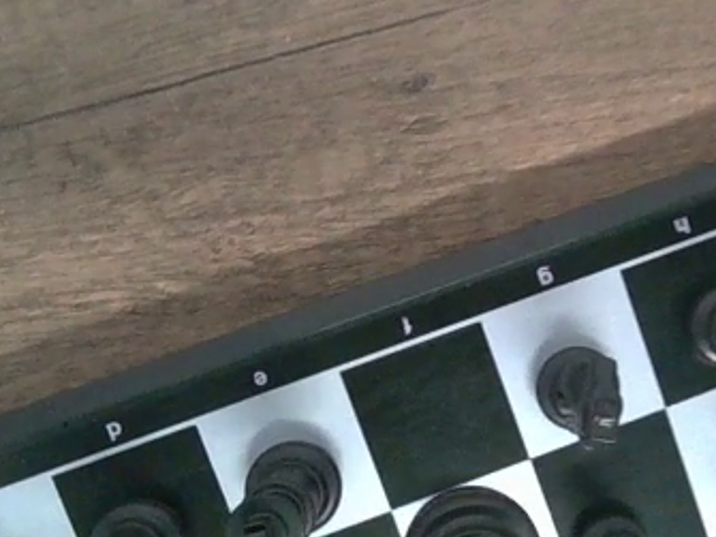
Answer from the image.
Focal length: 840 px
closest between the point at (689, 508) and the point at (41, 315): point at (689, 508)
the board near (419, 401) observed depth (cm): 17.6
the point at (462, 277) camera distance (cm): 17.6
